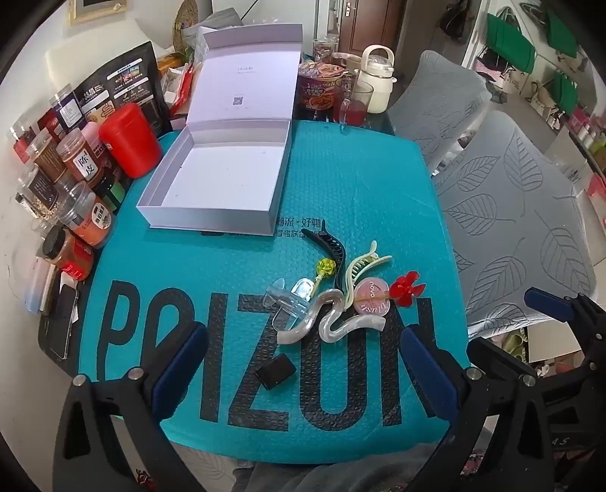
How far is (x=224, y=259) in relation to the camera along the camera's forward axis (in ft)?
1.040

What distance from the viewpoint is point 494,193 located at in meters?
0.342

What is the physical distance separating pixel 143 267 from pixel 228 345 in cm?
19.0

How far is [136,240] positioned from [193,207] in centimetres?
14.8

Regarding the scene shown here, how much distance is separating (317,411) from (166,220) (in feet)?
1.127

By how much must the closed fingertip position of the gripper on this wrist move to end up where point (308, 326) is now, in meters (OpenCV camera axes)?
(0.007, 0.043, 0.119)

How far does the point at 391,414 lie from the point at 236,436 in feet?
0.622

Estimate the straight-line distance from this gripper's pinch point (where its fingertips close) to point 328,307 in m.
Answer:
0.153

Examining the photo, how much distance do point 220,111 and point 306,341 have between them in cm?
43.7

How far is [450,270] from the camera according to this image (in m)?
0.312

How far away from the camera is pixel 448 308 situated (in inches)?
11.30

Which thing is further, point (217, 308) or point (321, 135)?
point (321, 135)

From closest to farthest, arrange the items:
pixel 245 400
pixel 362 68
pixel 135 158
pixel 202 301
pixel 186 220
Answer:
pixel 245 400 → pixel 202 301 → pixel 186 220 → pixel 135 158 → pixel 362 68

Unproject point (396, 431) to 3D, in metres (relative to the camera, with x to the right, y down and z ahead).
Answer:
(0.118, 0.218, 0.209)

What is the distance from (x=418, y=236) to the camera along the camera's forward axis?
13.35 inches

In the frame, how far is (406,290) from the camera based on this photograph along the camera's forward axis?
0.922 feet

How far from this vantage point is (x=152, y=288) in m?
0.292

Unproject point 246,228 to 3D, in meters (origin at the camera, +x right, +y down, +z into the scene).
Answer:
(-0.078, -0.040, 0.320)

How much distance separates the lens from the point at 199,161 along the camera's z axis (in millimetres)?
403

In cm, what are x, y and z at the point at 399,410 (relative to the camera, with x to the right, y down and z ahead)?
(12.1, 19.3, 22.4)

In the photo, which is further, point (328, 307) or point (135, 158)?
point (135, 158)

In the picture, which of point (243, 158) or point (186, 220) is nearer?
point (186, 220)

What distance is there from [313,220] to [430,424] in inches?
13.46

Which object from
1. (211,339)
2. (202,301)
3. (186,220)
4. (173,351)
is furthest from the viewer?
(186,220)

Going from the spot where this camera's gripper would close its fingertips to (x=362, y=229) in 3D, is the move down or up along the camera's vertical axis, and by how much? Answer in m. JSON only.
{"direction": "up", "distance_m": 0.075}

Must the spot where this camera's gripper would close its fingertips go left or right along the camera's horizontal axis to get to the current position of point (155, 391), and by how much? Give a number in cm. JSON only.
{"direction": "left", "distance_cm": 5.0}

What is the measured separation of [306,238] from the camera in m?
0.335
